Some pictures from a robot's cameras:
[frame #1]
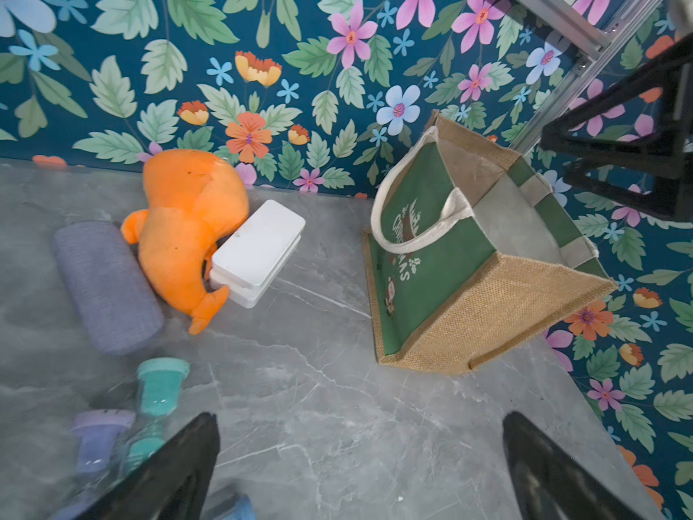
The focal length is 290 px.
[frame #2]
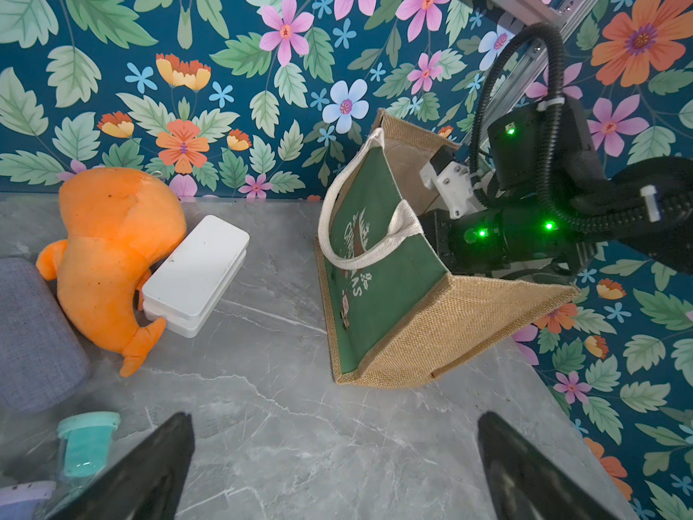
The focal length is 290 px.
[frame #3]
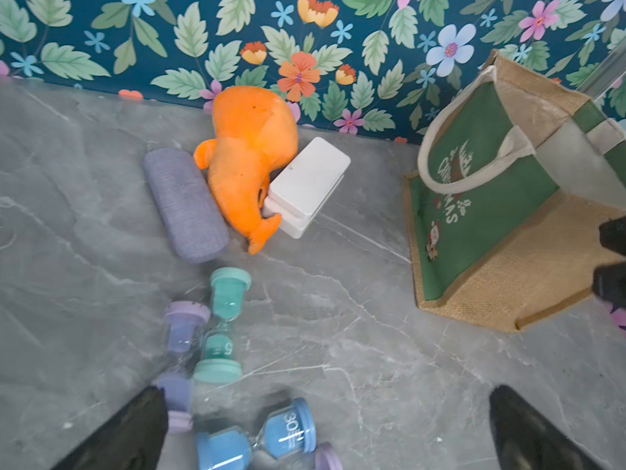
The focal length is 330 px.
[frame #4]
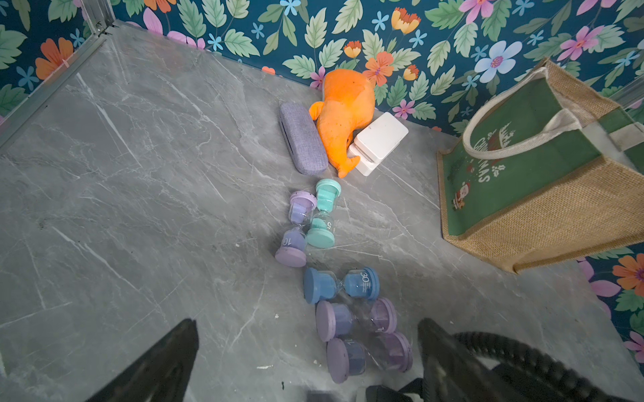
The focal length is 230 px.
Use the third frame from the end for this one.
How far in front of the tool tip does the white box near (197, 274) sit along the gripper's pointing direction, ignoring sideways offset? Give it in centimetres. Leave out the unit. 23.9
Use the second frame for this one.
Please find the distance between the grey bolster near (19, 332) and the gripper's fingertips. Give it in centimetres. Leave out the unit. 33.1
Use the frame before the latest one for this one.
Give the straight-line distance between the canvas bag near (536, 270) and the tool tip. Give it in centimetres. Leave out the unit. 35.9
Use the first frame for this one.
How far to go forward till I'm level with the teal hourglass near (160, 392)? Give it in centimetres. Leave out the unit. 13.0
